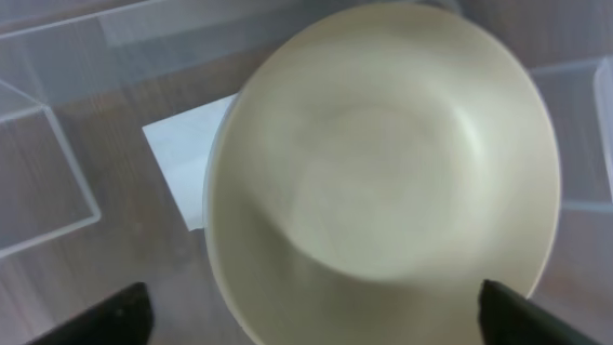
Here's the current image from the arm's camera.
Query: which one is more distant the spot at pixel (475, 28) or the spot at pixel (174, 299)
Result: spot at pixel (174, 299)
Query: What is the depth value of the spot at pixel (491, 69)? Report lengths in m. Just the number.
Result: 0.197
Query: Depth to the spot at pixel (231, 291), please. Report lengths in m. Just the number.
Result: 0.159
Query: Tell me the distance from the viewpoint to the spot at pixel (311, 343). Report lengths in m. Just the number.
Result: 0.186
Query: distance from camera to the spot at pixel (448, 293)? Report lengths in m. Just the number.
Result: 0.222
Query: Determine whether the spot at pixel (42, 119) is positioned at a distance of less than 0.08 m from the camera.
Result: no
